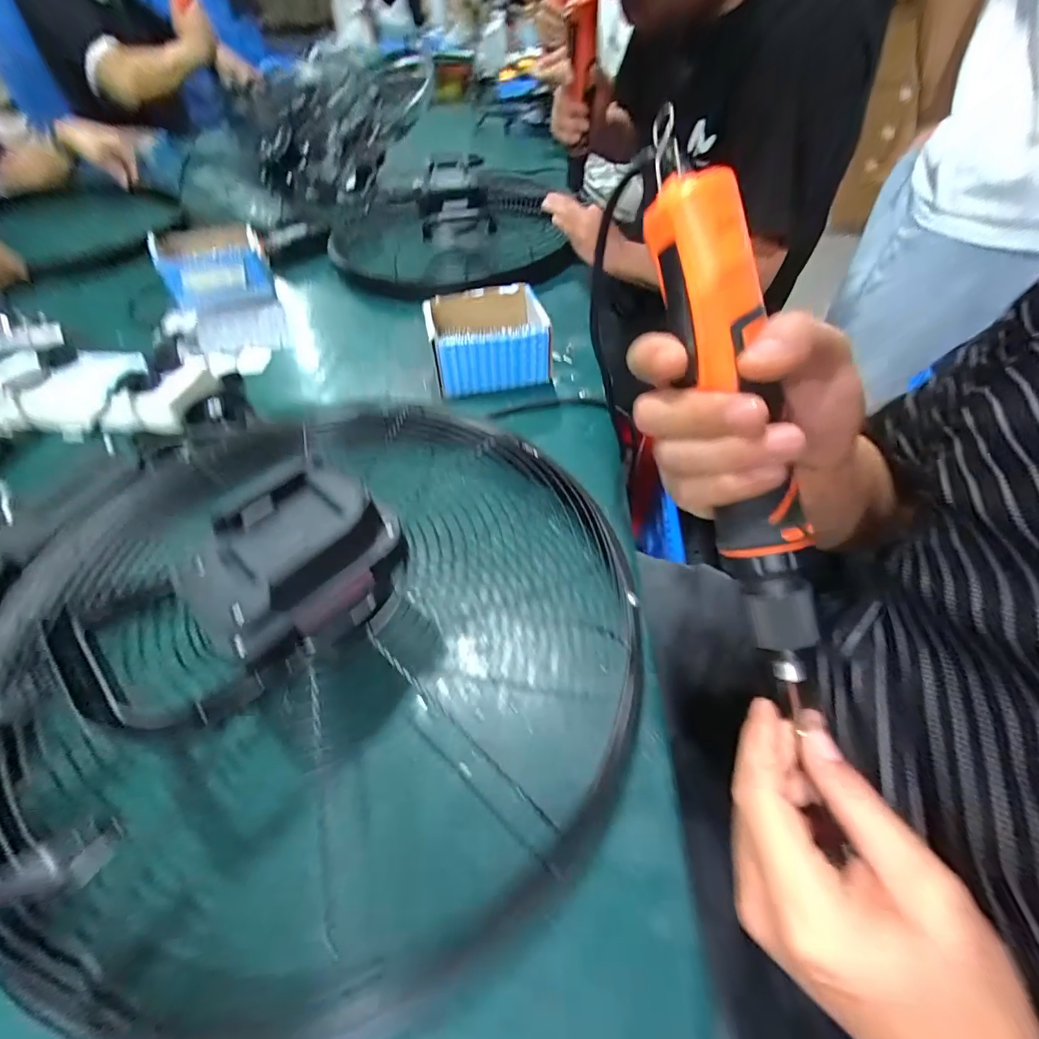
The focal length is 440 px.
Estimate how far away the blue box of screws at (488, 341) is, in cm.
53.8
